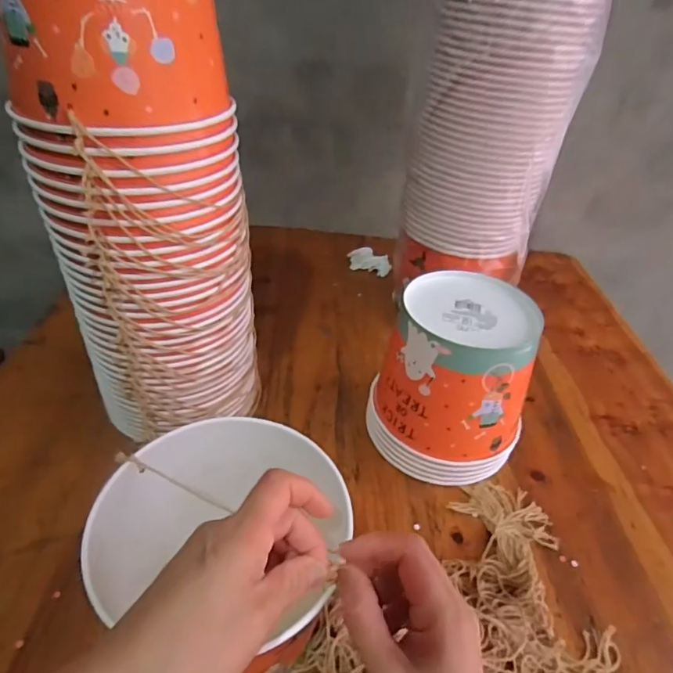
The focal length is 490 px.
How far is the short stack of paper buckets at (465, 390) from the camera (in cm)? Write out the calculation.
Edge pixels: (476, 273), (431, 484)
Actual size ~ 22.3 cm
Size in pixels = sqrt((476 - 431)**2 + (484 - 273)**2) = 216 px
Depth = focal length * actual size / size in pixels = 490 * 22.3 / 216 = 50.6 cm
